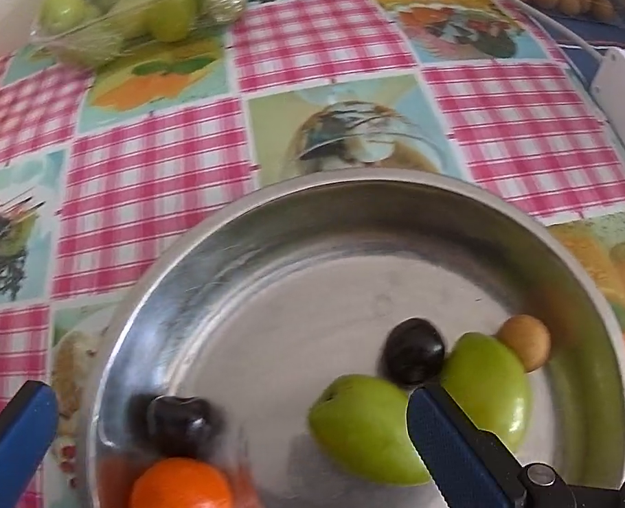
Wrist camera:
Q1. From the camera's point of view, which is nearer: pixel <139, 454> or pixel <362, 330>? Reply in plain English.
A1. Pixel <139, 454>, by the look of it.

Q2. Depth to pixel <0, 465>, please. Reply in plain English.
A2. I'd say 6.3 cm.

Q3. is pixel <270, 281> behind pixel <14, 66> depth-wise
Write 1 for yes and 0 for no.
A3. 0

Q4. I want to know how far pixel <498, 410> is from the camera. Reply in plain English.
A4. Maybe 13.9 cm.

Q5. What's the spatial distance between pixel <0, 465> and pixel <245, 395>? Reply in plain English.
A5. Somewhere around 12.4 cm.

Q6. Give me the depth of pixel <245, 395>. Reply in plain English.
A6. 18.0 cm from the camera.

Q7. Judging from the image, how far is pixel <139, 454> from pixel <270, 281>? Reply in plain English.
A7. approx 10.1 cm

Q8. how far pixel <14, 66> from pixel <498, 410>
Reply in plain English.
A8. 49.8 cm or so.

